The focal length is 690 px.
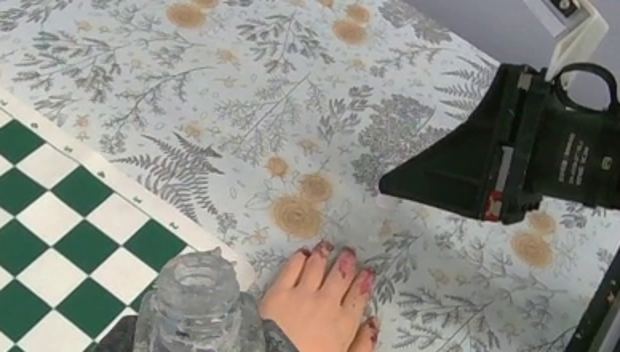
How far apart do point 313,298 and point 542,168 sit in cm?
17.0

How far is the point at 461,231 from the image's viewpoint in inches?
24.98

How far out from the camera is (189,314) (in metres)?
0.101

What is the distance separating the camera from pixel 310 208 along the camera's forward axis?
1.952ft

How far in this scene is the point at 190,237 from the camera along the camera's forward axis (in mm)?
532

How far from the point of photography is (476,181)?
478 millimetres

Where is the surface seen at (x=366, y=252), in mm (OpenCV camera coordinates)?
(45, 64, 584)

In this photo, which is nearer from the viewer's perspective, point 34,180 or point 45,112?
point 34,180

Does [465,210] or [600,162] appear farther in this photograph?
[465,210]

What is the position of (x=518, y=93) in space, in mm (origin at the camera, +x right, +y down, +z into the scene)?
(126, -49, 454)

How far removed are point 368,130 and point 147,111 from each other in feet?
0.701

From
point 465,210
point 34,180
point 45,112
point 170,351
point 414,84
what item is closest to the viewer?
point 170,351

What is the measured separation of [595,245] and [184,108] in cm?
40.1

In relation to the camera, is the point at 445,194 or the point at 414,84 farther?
the point at 414,84

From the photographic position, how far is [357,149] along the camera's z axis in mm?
663

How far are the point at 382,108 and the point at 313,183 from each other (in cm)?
14.0

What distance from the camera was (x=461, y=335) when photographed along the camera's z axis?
0.558 metres

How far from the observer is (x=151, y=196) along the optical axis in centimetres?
54.7

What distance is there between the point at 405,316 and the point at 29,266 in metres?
0.292

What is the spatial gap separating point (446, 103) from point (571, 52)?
0.295m

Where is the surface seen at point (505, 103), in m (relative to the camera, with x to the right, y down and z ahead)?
(0.120, -0.044, 0.458)

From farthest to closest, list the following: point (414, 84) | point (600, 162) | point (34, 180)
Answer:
point (414, 84) > point (34, 180) > point (600, 162)

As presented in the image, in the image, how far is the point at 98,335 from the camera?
45.2 centimetres
